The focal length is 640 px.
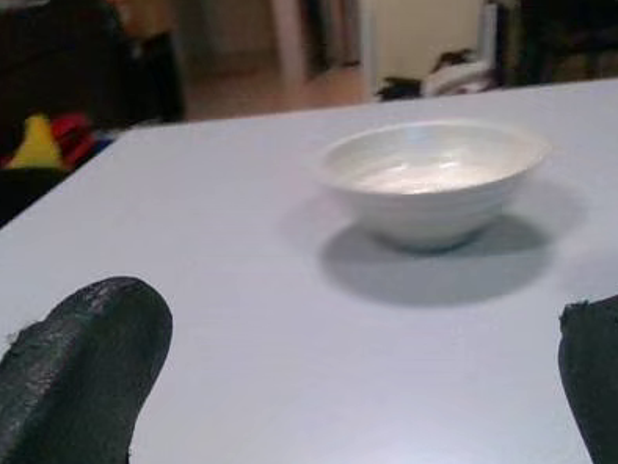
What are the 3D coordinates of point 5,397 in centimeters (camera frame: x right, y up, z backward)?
(-3.1, -1.7, -6.4)

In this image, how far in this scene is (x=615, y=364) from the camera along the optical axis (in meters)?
0.083

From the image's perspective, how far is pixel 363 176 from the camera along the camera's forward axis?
47.8 cm

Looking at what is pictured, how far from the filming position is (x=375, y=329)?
372 millimetres

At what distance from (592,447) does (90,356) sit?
7.0 centimetres

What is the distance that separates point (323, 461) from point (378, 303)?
132mm

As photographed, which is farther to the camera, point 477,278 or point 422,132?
point 422,132

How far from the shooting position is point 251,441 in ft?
0.993

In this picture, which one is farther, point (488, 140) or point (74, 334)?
point (488, 140)

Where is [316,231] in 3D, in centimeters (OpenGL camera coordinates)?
(0.5, 0.0, -49.9)

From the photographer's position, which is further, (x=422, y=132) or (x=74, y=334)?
(x=422, y=132)

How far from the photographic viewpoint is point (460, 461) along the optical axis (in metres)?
0.274

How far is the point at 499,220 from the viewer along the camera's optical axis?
0.475 meters

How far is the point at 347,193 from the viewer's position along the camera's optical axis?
39.3 centimetres

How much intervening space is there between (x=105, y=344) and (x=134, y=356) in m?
0.010

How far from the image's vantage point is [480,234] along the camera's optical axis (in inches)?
18.03

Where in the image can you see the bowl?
(432,177)

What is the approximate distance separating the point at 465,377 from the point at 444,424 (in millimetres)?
36
